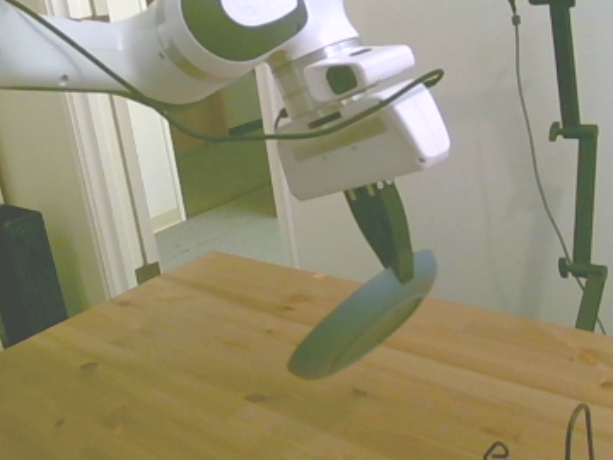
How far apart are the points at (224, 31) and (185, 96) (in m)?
0.108
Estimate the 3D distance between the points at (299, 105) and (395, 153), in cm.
9.6
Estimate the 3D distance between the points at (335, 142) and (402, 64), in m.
0.102
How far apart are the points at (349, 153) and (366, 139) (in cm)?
2.9
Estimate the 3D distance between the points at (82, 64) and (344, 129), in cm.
22.9
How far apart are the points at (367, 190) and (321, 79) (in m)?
0.113
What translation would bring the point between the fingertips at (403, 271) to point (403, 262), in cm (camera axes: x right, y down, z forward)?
-0.2, -1.0, -1.2
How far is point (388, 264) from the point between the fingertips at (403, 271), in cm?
1.7
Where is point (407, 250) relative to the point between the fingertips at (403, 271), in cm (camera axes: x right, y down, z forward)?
0.2, -2.0, -0.9
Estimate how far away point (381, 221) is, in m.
0.610
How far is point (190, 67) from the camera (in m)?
0.541
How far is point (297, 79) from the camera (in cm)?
57.9
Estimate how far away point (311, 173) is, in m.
0.653
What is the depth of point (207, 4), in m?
0.502
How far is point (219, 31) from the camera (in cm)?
50.6
